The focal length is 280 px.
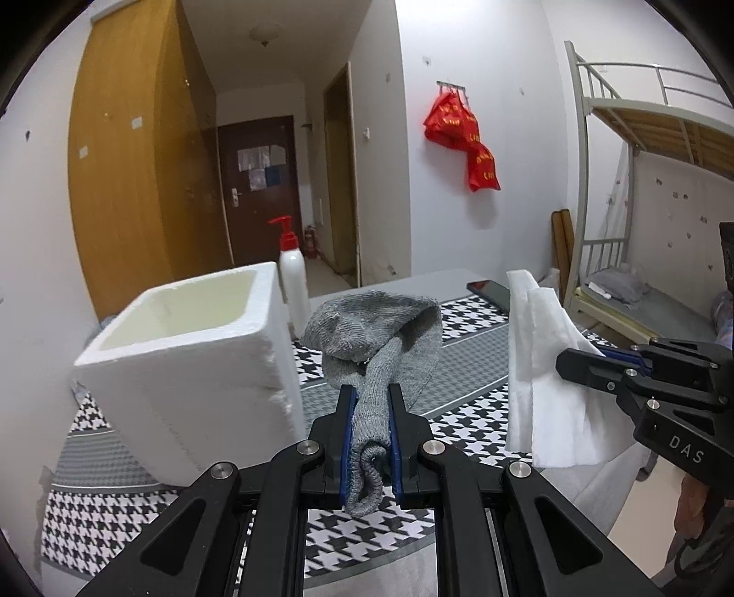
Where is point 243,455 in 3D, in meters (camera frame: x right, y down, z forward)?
(-0.106, 0.114, 0.201)

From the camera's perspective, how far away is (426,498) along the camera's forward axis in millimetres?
66

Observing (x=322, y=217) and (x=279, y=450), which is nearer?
(x=279, y=450)

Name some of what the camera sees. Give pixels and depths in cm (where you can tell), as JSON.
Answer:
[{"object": "metal bunk bed", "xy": [631, 183]}, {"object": "white foam box", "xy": [193, 368], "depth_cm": 15.7}, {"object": "grey sock", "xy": [381, 340], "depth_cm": 13.9}]

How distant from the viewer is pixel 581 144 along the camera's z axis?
85.7 centimetres

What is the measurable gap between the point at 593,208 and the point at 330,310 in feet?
8.112

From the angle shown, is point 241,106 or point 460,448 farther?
point 241,106

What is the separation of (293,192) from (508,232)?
9.452ft

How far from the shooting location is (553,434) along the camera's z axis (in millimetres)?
115

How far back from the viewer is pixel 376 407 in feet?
0.332

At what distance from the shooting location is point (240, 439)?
0.632ft

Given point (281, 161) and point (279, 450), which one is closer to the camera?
point (279, 450)

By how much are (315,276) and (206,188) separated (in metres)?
1.529

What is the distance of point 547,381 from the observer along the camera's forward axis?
0.137m

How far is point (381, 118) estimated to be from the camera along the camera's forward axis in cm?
138.6

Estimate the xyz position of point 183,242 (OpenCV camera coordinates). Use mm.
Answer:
(-1116, -462, 1385)

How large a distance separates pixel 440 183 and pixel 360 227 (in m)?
0.879

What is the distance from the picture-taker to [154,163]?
89.6 centimetres
